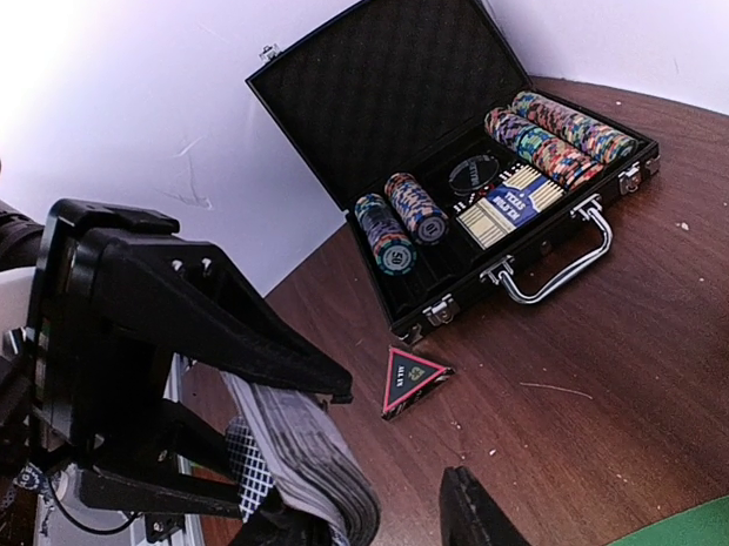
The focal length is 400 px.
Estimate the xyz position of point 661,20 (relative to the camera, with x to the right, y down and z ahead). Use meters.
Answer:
(0.317, -0.271, 0.284)

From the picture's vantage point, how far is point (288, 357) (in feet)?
0.360

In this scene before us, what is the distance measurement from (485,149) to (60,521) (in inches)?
36.31

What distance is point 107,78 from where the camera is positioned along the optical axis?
15.58 inches

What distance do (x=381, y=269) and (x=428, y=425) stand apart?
165mm

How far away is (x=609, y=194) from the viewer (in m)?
0.295

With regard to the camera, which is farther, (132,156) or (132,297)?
(132,156)

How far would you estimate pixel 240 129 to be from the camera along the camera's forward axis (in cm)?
49.6

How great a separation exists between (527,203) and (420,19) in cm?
27.3

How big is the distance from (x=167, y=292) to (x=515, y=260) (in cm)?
27.8

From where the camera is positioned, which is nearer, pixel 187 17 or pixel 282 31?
pixel 187 17

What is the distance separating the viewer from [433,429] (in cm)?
28.3

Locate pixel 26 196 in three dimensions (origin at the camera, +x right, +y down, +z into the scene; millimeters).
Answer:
(-476, -107, 415)

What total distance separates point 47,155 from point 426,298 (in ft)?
1.700

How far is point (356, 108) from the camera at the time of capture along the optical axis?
0.453 m

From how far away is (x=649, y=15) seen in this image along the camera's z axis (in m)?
0.292

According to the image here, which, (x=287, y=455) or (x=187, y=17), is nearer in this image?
(x=287, y=455)

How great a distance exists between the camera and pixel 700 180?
0.860 feet

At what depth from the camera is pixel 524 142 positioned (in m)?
0.368

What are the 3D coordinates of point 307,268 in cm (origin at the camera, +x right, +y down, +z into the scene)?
(-7.5, -0.6, 52.2)

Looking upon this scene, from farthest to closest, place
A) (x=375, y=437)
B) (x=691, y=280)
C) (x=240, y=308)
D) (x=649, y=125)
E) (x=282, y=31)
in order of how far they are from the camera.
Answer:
(x=282, y=31)
(x=649, y=125)
(x=375, y=437)
(x=691, y=280)
(x=240, y=308)

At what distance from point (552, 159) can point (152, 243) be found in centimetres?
34.4

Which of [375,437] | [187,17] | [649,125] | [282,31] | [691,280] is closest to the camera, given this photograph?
[691,280]
